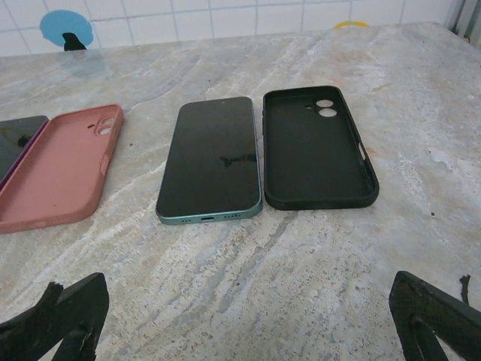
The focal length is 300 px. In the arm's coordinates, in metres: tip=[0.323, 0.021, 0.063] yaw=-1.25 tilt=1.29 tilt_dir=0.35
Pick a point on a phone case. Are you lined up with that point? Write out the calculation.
Phone case: at (318, 167)
Going straight down, the gripper lands at: (260, 349)
Gap right in the image ≈ 0.047 m
Gap up in the image ≈ 0.118 m
Image right, in the arm's axes = (cos(yaw), sin(yaw)) = (cos(-1.25), sin(-1.25)) = (0.315, -0.949)
Image up, in the arm's axes = (-sin(yaw), cos(yaw)) = (0.949, 0.315)
Move = gap right × image right + gap up × image up = 0.047 × (0.315, -0.949) + 0.118 × (0.949, 0.315) = (0.127, -0.007) m
New position = tip + move = (0.323, 0.021) + (0.127, -0.007) = (0.450, 0.014) m
Length of the move = √(0.127² + (-0.007)²) = 0.127 m
Lined up (within 0.02 m)? 0.127 ≥ 0.02, so no
